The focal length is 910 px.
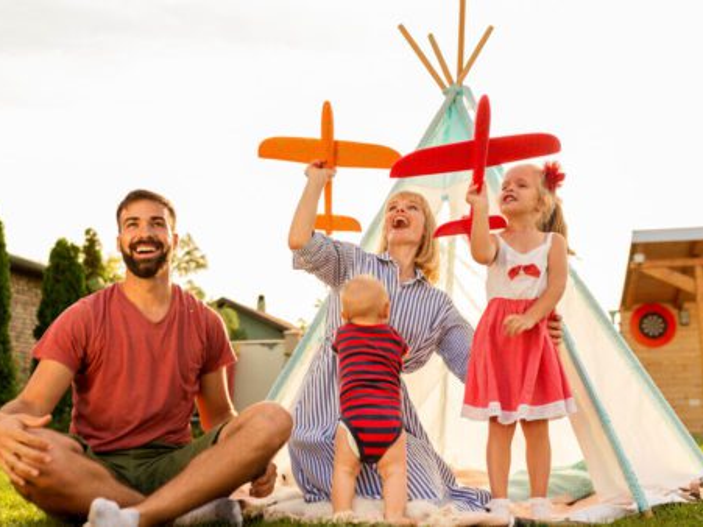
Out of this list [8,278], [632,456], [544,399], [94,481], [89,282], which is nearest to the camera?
[94,481]

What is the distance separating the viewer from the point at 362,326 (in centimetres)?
325

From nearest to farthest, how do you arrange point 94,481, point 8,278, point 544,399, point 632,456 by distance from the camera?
point 94,481 < point 544,399 < point 632,456 < point 8,278

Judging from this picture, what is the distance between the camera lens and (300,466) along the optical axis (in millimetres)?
3553

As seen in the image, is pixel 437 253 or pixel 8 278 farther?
pixel 8 278

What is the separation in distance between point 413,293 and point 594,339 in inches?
48.1

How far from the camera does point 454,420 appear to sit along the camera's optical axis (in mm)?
5422

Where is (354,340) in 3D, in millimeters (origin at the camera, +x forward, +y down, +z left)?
(3225, 274, -11)

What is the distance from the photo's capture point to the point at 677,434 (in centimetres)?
439

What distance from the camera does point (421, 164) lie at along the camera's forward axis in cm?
385

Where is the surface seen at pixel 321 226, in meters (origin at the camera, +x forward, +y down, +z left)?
(4.00, -0.16, 0.13)

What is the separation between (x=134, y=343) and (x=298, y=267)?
85cm

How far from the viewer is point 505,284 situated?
3639 millimetres

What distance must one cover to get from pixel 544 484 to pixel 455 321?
2.46 ft

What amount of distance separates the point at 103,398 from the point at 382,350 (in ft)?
3.18

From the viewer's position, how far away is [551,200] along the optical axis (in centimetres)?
375

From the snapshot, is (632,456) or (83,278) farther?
(83,278)

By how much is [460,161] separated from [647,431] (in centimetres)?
166

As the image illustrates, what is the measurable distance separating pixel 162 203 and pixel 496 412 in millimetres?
1454

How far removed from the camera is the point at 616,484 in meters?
3.64

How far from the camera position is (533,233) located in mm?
3707

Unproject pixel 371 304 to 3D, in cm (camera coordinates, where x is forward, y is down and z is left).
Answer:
(323, 15, -7)

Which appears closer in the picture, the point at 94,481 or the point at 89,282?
the point at 94,481
